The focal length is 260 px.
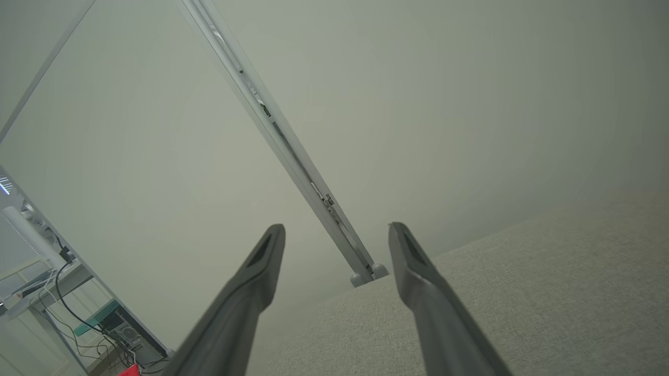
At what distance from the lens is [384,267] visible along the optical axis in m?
0.77

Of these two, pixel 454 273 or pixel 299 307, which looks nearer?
pixel 454 273

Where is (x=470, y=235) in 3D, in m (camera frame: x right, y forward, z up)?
(0.355, 0.677, -0.070)

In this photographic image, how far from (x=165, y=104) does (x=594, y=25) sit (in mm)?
982

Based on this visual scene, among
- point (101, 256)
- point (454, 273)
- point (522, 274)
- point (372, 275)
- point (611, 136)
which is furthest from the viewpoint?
point (101, 256)

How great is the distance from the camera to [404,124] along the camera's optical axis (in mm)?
608

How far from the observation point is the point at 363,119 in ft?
2.04

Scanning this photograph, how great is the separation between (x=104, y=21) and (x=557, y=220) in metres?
1.08

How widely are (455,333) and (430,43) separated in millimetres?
630

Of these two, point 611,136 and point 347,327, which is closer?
point 347,327

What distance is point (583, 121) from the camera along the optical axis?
524 millimetres

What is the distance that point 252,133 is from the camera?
67.9 centimetres

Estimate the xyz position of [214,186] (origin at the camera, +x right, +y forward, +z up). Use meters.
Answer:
(-0.355, 0.755, 0.068)

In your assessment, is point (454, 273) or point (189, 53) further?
point (189, 53)

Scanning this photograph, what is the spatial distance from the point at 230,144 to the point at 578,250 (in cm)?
73.5

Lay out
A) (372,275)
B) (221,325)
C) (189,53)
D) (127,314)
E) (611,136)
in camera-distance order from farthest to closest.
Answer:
(127,314) → (372,275) → (189,53) → (611,136) → (221,325)

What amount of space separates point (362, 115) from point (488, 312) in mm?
489

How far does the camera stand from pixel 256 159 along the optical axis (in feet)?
2.31

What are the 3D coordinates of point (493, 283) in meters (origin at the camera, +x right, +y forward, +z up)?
(0.199, 0.321, -0.093)

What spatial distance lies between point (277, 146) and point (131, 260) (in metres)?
0.73

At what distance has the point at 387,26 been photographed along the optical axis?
0.54 metres

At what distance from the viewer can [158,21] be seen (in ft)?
2.00

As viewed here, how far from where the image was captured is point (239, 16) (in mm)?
584
